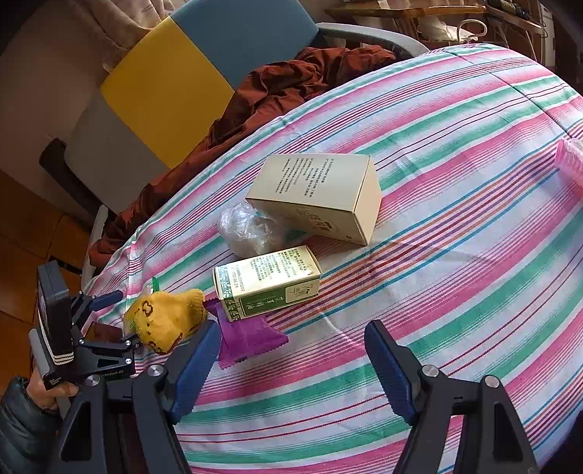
Depth of the spot at pixel (311, 299) from the viewer? Tell me briefly.
Answer:
The depth is 17.9 centimetres.
Depth of the spot at pixel (142, 110) from the viewer? Tell me briefly.
Answer:
The depth is 62.8 centimetres.
Depth of the spot at pixel (236, 183) from the viewer? Tell me briefly.
Answer:
The depth is 29.2 centimetres.
Depth of the spot at pixel (303, 111) from the viewer? Tell me briefly.
Answer:
The depth is 30.4 centimetres.
Depth of the spot at pixel (195, 249) from the viewer? Tell me briefly.
Answer:
The depth is 27.1 centimetres.
Depth of the spot at pixel (350, 67) from the viewer? Tell me briefly.
Answer:
The depth is 38.9 centimetres.
Is the spot at pixel (278, 193) more distant from the camera than 9 centimetres?
Answer:
yes
How far would I have to move to get from the spot at pixel (350, 67) to the spot at pixel (142, 110) in a straight line? Tell me briefly.
Answer:
I get 69.4 centimetres.
